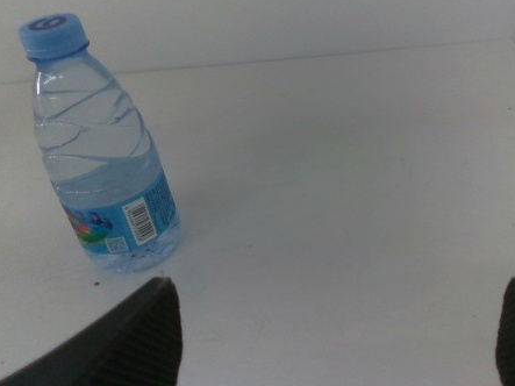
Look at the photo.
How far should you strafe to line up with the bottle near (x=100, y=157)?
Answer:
13.0 cm to the left, approximately.
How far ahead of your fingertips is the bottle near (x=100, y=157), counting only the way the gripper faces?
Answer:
About 18.9 cm.
